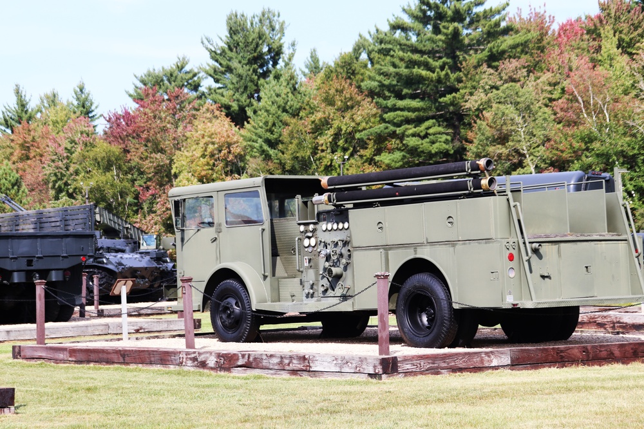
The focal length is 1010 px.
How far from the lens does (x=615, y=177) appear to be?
12102mm

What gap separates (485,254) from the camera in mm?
11062

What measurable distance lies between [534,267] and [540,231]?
0.72 meters

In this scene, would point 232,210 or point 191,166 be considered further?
point 191,166

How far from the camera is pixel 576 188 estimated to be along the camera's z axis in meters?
24.7

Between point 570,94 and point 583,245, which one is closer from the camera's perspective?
point 583,245

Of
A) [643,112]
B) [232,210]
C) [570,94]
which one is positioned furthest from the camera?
[570,94]

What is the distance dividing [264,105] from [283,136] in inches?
188

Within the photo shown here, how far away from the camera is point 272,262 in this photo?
46.2 feet

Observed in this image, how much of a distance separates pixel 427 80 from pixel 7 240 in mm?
35501

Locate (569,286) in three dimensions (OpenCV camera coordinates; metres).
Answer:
(2.79, 0.81, 11.35)

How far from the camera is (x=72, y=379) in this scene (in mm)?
11367

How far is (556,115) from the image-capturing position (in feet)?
160

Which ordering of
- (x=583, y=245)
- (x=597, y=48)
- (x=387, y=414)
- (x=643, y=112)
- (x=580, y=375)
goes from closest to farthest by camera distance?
1. (x=387, y=414)
2. (x=580, y=375)
3. (x=583, y=245)
4. (x=643, y=112)
5. (x=597, y=48)

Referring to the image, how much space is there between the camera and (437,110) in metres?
54.1

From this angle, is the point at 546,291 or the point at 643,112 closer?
the point at 546,291

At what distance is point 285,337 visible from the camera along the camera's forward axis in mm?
15695

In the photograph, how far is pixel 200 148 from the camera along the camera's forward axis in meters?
64.1

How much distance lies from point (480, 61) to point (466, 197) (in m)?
42.7

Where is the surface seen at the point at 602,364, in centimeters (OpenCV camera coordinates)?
(299, 160, 1076)

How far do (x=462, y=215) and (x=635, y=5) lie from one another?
48.9 m

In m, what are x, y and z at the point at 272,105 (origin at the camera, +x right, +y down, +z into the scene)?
(-3.24, -7.20, 66.25)

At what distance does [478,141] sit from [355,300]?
125 feet
